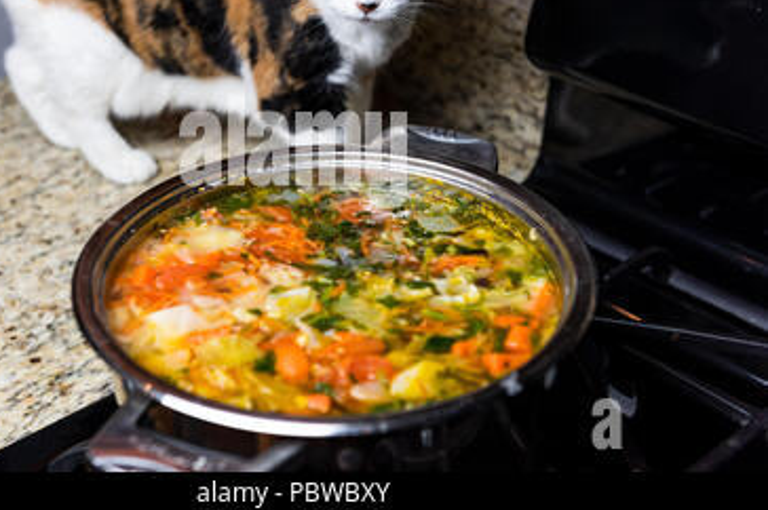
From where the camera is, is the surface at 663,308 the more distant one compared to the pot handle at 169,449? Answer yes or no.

yes

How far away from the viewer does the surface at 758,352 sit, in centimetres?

93.8 cm

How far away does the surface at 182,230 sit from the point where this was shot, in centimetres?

100.3 cm

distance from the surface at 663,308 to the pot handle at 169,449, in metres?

0.402 m

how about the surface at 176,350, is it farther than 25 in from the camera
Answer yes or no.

yes

